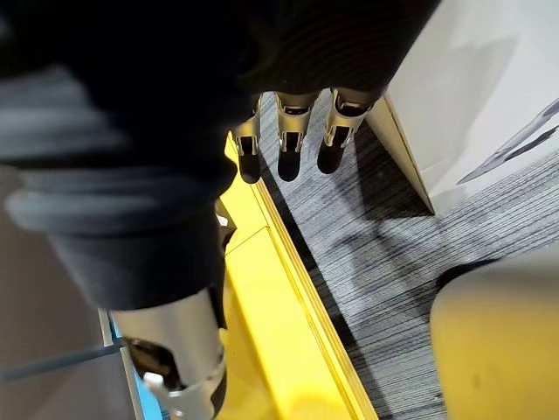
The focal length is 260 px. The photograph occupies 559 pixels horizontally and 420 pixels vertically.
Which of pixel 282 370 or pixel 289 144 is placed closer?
pixel 289 144

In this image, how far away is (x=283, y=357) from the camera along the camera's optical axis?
431 mm

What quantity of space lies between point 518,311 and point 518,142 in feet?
0.819

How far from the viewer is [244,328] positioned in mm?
479

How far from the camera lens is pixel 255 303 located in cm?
46.9

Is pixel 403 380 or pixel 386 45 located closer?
pixel 386 45

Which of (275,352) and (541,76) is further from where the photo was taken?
(275,352)

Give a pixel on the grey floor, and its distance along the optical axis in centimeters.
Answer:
(367, 246), 56.5 centimeters

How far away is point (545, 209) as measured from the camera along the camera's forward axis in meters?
0.421

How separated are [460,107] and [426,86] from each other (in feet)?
0.153

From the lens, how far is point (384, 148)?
1.822 feet

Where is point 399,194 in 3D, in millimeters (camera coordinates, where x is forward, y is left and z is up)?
(534, -258, 49)

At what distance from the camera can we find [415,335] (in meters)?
0.512

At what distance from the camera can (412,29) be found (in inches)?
2.31

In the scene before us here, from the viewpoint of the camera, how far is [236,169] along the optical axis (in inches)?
2.49

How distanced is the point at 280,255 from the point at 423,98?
0.350m

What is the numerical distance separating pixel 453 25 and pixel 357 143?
20.13 inches

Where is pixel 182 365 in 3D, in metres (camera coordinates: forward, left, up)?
(0.066, 0.023, -0.037)
